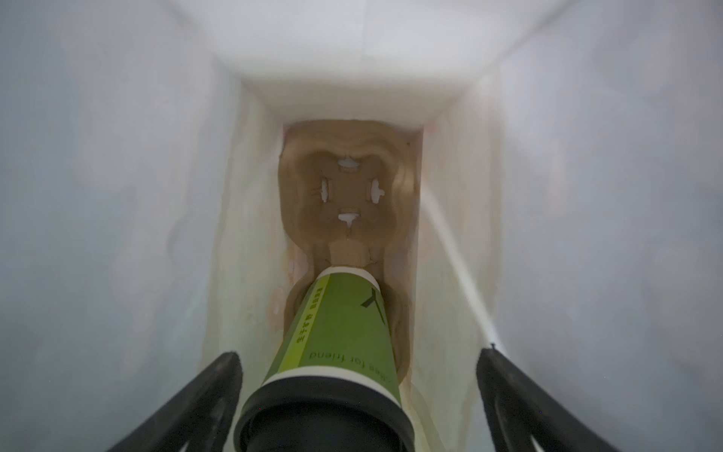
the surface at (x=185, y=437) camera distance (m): 0.067
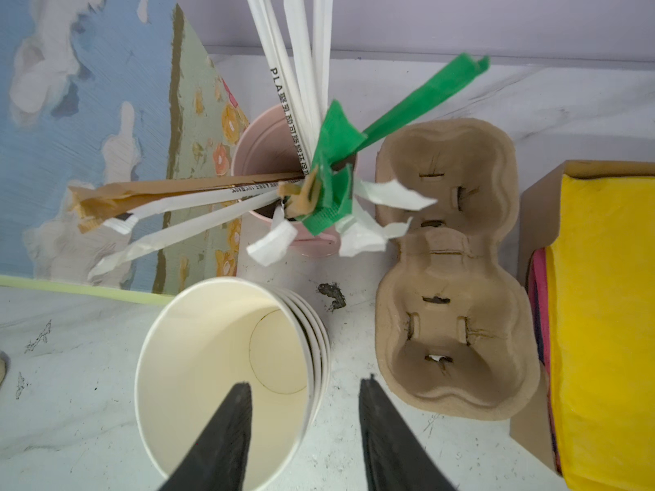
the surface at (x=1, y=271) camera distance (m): 0.100
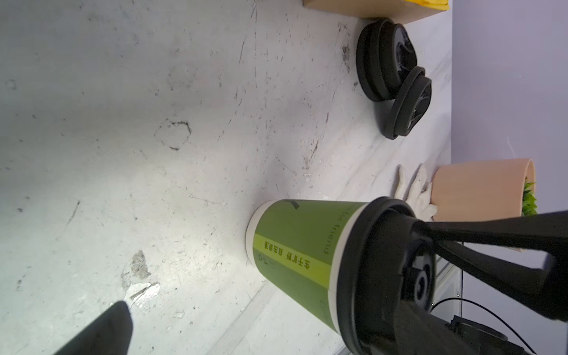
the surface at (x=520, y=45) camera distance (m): 0.509
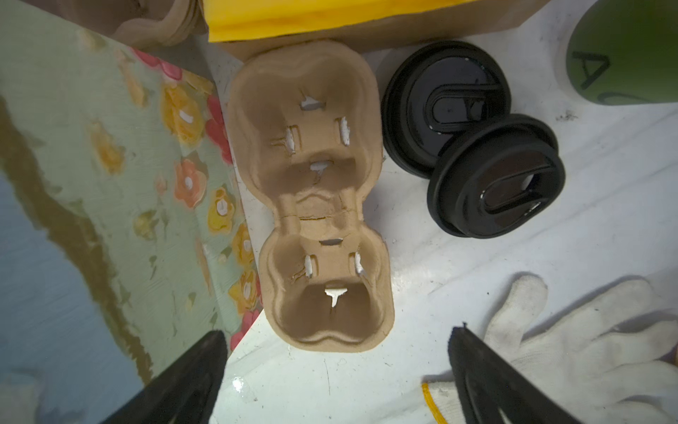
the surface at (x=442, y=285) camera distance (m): 0.217
